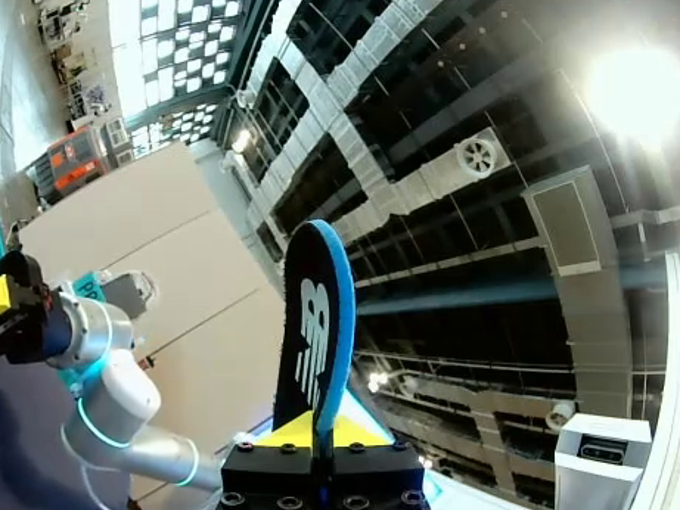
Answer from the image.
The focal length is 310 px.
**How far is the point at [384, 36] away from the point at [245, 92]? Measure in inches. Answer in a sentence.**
The segment joining the point at [384, 36] and the point at [245, 92] has a length of 175.5 inches.

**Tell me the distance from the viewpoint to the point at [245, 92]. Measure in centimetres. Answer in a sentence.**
The distance between the lens and the point at [245, 92] is 714.9 centimetres.

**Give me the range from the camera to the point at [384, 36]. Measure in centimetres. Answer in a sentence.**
The camera is separated from the point at [384, 36] by 407.4 centimetres.

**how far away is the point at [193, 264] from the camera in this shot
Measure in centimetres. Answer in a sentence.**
In camera coordinates, the point at [193, 264] has a depth of 207.2 centimetres.

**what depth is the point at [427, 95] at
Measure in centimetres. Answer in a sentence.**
From the lens, the point at [427, 95] is about 455.4 centimetres away.

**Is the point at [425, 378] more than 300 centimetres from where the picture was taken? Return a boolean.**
true

